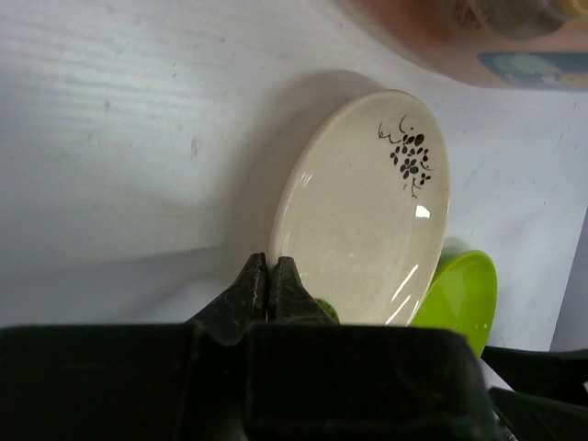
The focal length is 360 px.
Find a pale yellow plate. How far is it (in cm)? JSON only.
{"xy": [362, 215], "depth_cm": 19.7}
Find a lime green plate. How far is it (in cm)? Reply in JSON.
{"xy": [460, 302], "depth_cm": 31.2}
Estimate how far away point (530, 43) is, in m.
0.134
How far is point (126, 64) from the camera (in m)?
0.117
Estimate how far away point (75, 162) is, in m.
0.115
